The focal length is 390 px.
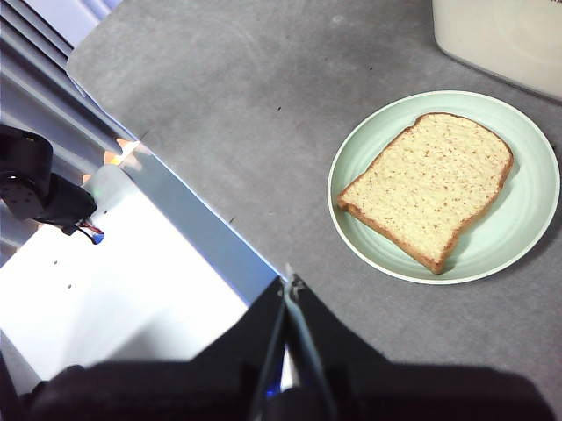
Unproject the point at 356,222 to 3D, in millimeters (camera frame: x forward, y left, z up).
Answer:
(391, -67, -13)

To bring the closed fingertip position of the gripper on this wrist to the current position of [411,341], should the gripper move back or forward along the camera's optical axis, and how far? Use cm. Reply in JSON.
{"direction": "forward", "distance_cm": 20.5}

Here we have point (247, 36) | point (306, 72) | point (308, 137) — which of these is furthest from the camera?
point (247, 36)

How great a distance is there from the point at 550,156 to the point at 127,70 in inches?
23.82

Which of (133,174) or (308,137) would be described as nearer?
(308,137)

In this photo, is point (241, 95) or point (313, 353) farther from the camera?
point (241, 95)

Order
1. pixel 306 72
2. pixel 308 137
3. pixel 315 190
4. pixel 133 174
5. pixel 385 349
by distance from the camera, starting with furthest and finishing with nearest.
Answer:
pixel 133 174 → pixel 306 72 → pixel 308 137 → pixel 315 190 → pixel 385 349

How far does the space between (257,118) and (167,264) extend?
8.33 inches

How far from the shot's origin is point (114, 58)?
0.680m

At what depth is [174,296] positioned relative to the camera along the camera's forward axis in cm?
43.8

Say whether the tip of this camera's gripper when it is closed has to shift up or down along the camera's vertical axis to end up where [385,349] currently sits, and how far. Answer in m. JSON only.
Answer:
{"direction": "down", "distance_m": 0.096}

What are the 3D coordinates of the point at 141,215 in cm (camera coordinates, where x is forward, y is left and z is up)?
(50.1, 18.5, -0.8)

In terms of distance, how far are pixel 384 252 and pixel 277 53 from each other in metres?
0.323

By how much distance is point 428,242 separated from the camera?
343 millimetres

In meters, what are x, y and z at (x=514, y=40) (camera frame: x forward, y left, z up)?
(0.343, -0.195, 0.146)

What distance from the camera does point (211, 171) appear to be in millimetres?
496

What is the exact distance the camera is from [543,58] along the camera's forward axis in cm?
33.5

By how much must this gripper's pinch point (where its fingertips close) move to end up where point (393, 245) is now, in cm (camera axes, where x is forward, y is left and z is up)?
(23.5, -9.9, -0.8)

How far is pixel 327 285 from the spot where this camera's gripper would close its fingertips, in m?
0.258

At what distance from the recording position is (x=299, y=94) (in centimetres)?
49.8

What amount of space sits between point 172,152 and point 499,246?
1.325 feet

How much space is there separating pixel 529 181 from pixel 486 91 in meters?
0.112

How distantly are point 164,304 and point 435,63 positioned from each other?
1.324 feet

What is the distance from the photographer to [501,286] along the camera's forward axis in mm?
331

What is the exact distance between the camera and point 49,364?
1.516ft

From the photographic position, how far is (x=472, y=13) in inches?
13.86

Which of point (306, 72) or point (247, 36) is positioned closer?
point (306, 72)
